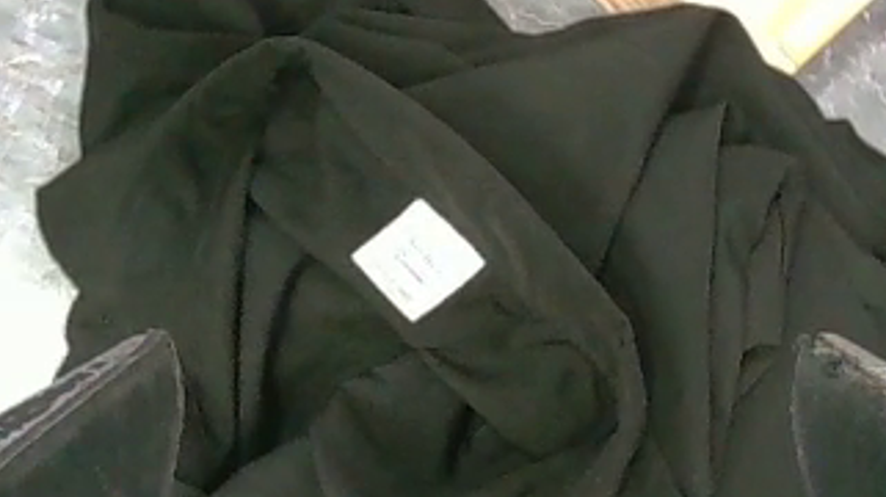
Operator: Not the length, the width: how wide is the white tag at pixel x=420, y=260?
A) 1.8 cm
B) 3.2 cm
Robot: B)
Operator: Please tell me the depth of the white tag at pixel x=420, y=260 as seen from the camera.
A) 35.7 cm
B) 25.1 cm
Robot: A)
